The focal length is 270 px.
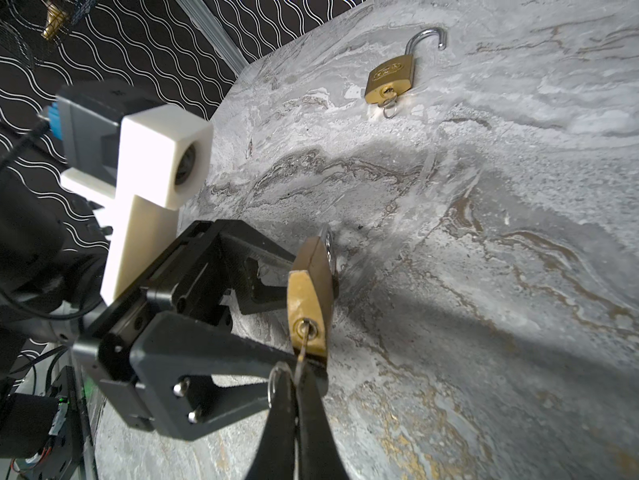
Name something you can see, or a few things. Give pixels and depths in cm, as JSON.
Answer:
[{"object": "padlock", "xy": [310, 291], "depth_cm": 11.6}, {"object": "silver key", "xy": [302, 353], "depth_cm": 11.4}]

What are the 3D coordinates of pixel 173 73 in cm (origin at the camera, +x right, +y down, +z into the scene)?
(-37.0, -39.4, 63.7)

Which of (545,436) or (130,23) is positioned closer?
(545,436)

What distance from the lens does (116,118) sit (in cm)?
8.1

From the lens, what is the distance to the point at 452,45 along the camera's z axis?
0.276 metres

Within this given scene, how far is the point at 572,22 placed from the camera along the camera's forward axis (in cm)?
21.4

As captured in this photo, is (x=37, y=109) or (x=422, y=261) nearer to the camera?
(x=422, y=261)

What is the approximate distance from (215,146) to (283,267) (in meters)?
0.457

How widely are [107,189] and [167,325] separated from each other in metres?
0.057

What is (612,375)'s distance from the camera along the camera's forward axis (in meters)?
0.124

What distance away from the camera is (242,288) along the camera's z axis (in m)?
0.184

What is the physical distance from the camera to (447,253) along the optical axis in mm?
183

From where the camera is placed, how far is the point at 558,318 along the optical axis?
140 mm

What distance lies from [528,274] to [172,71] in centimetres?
79.7

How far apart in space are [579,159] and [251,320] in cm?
25.5

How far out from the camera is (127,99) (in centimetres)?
9.1

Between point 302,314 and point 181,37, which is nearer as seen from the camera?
point 302,314

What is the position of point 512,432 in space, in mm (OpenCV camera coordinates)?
(85, 80, 130)
